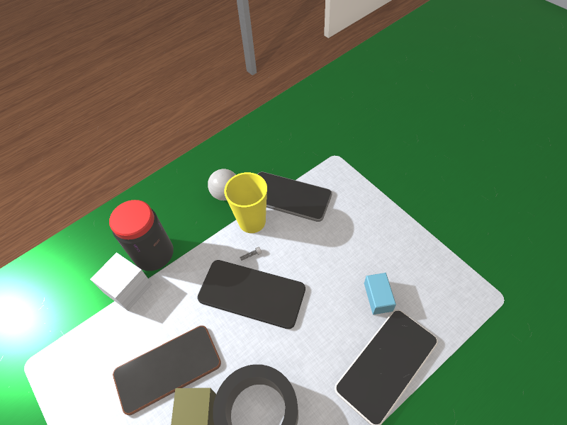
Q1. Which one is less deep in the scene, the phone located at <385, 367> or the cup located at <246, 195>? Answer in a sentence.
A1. Between the phone located at <385, 367> and the cup located at <246, 195>, the one that comes first in depth is the phone.

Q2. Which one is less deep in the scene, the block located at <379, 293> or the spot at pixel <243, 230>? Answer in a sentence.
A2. Between the block located at <379, 293> and the spot at pixel <243, 230>, the one that comes first in depth is the block located at <379, 293>.

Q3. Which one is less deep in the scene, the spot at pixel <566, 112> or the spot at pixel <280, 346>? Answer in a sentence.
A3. Between the spot at pixel <566, 112> and the spot at pixel <280, 346>, the one that comes first in depth is the spot at pixel <280, 346>.

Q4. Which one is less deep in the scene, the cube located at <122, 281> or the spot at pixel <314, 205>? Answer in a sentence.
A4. Between the cube located at <122, 281> and the spot at pixel <314, 205>, the one that comes first in depth is the cube located at <122, 281>.

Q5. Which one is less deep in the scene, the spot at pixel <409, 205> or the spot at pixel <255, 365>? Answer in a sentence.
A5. Between the spot at pixel <409, 205> and the spot at pixel <255, 365>, the one that comes first in depth is the spot at pixel <255, 365>.

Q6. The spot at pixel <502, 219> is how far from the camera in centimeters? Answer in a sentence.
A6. The image puts the spot at pixel <502, 219> at a depth of 73.0 cm.

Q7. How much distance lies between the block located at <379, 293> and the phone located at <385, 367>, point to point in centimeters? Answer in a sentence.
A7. The distance separating the block located at <379, 293> and the phone located at <385, 367> is roughly 10.3 cm.

